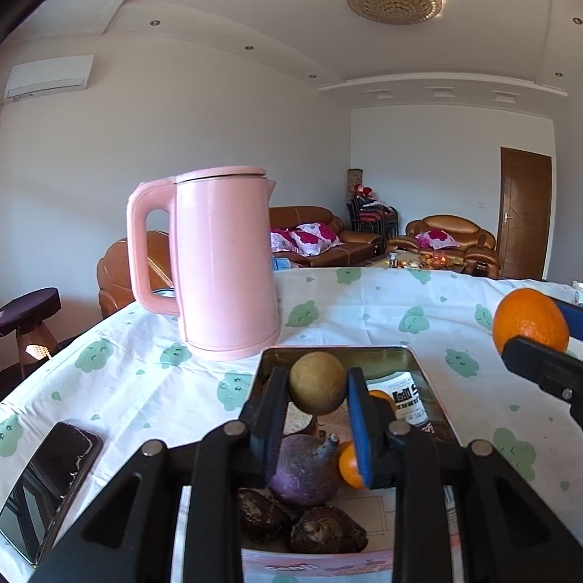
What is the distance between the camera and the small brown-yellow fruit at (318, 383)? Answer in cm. I'd say 10.5 centimeters.
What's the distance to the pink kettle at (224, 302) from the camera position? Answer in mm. It's about 310 millimeters away.
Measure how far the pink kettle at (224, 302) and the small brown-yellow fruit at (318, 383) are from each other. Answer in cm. Estimated: 23.6 centimeters.
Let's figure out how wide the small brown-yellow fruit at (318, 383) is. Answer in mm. Looks like 23 millimeters.
